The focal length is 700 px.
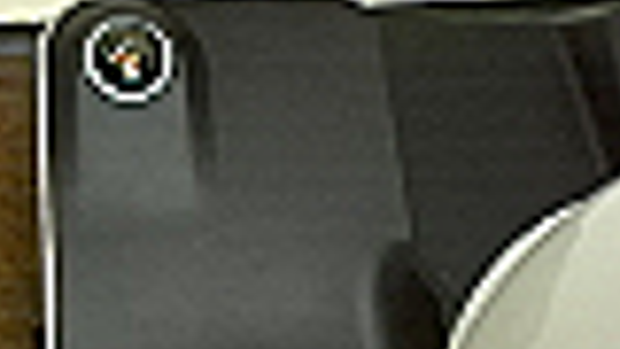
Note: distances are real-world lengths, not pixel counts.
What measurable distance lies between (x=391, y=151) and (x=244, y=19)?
0.132 metres

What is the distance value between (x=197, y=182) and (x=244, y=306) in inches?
3.25

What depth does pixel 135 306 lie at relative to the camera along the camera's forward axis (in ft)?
1.318

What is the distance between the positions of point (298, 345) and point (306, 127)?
0.466 ft

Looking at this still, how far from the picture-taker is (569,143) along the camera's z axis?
21.96 inches

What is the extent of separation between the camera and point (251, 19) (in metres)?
0.483

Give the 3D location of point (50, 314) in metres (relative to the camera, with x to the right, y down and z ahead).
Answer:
(-0.146, 0.079, 0.390)

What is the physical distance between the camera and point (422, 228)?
49.5cm

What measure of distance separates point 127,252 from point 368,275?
147 mm

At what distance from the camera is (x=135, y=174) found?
0.429 metres

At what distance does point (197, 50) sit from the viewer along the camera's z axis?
46.5 cm

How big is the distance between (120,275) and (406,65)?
0.274 metres

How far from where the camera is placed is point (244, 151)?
0.450 m

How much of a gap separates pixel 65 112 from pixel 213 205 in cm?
10.4

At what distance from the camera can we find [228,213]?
0.434m

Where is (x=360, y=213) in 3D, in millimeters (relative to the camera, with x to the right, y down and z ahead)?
(32, 25, 450)

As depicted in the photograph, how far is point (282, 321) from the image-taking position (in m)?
0.415

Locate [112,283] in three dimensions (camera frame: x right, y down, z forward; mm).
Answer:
(-115, 63, 404)
